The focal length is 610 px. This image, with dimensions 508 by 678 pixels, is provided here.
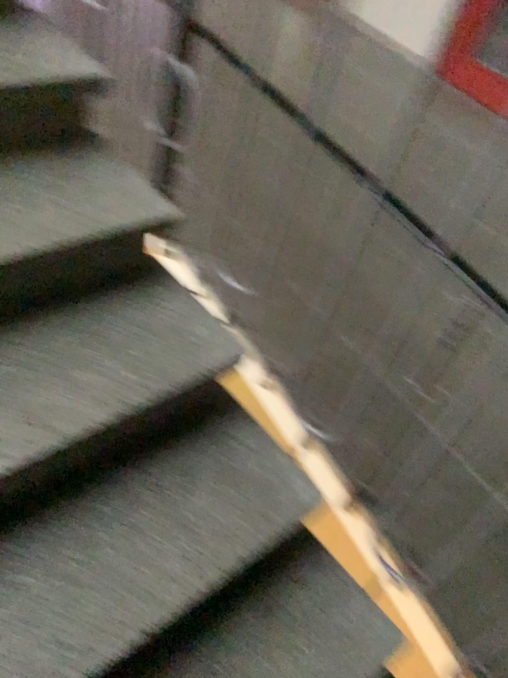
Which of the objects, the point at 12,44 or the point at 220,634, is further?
the point at 12,44

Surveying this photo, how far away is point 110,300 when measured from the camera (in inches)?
50.2

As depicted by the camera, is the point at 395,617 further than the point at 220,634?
Yes

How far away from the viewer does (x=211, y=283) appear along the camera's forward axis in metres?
2.53

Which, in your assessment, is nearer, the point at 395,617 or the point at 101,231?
the point at 101,231

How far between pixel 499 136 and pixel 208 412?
411 cm

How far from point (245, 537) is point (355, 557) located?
0.29 metres

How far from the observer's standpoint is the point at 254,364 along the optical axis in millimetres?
2316

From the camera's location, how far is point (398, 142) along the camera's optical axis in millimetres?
4009

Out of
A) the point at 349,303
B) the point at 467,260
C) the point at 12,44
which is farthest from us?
the point at 467,260

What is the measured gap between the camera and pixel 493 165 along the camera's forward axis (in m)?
4.09

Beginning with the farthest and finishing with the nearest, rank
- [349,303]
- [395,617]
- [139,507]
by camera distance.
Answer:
[349,303] → [395,617] → [139,507]

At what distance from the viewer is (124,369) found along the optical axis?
1162 mm

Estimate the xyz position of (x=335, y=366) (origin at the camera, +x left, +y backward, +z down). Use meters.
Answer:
(-0.31, -2.36, 0.11)

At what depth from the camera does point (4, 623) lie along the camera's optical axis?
0.96m

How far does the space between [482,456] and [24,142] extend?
1826 millimetres

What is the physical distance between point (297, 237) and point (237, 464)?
1829 mm

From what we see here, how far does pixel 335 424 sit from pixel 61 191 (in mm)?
1330

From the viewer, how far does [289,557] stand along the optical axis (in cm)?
131

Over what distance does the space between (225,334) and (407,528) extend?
1.05m

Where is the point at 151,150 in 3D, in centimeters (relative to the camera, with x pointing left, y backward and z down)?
(53, -315, -97)

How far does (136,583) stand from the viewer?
3.46ft

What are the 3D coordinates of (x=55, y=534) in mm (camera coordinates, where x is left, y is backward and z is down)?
(350, -1072, 344)
